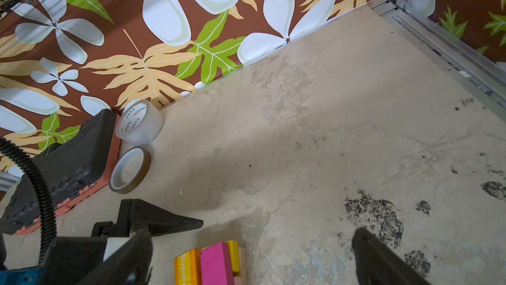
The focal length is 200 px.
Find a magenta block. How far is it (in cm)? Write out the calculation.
Position in the image: (218, 284)
Opposite edges: (201, 276), (232, 274)
Size in pixels = √((232 − 201)² + (276 − 274)²) = 31 px
True size ≈ 3.3 cm
Depth = focal length × true size ÷ size in pixels = 200 × 3.3 ÷ 31 = 21.3 cm
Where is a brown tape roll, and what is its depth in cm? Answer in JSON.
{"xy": [132, 166], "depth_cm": 42.8}
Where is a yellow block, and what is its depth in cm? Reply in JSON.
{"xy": [186, 263], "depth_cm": 22.4}
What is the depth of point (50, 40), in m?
0.39
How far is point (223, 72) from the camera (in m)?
0.49
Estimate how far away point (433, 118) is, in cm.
23.6
